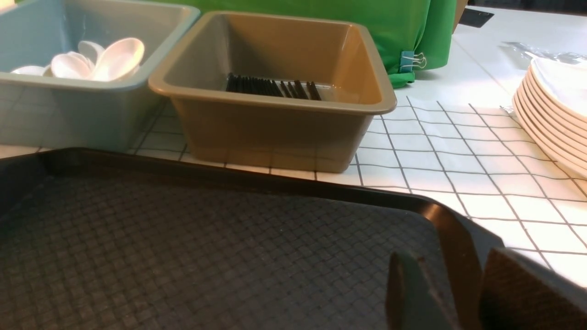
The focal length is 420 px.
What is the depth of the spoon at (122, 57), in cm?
50.4
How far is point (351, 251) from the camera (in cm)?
35.3
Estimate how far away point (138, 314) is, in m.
0.285
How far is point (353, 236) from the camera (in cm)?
36.9
